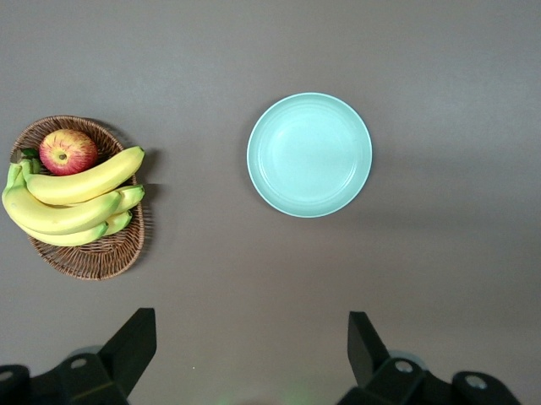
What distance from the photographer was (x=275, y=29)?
0.497 m

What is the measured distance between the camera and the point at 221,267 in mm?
598

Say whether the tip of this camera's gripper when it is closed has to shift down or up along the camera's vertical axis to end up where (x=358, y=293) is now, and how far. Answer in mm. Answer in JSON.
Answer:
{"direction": "down", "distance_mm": 99}

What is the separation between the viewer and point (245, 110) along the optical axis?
1.733 feet

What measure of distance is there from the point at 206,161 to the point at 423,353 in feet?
1.805

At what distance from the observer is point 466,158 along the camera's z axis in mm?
539

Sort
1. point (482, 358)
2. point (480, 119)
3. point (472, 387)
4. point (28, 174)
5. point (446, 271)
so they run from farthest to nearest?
point (482, 358), point (446, 271), point (480, 119), point (28, 174), point (472, 387)

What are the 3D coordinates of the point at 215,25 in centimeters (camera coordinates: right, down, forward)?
(-8.9, -27.6, 49.7)

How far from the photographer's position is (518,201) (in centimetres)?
55.6

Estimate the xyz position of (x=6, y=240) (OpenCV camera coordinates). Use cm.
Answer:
(-48.9, 6.4, 59.5)

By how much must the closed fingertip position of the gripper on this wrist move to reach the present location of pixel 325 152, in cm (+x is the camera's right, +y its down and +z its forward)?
(9.5, -15.0, 37.2)

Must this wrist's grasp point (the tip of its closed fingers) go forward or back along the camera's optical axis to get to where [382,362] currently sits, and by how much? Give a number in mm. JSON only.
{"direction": "back", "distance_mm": 52}

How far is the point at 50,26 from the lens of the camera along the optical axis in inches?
19.78

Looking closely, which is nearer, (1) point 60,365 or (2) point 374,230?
(1) point 60,365

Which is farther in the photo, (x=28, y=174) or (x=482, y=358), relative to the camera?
(x=482, y=358)

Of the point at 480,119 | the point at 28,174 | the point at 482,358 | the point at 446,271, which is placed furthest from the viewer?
the point at 482,358

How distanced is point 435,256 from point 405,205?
11.3cm

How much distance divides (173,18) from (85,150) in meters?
0.242

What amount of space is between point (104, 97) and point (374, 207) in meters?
0.484

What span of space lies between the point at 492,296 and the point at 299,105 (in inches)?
19.48

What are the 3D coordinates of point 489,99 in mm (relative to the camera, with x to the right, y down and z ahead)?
(344, -169, 516)

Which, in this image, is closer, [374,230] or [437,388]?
[437,388]

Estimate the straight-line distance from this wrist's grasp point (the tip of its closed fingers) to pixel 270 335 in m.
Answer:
0.504

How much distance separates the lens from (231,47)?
0.505 metres

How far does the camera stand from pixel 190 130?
538mm

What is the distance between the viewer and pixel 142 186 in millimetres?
513

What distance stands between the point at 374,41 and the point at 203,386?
27.95 inches
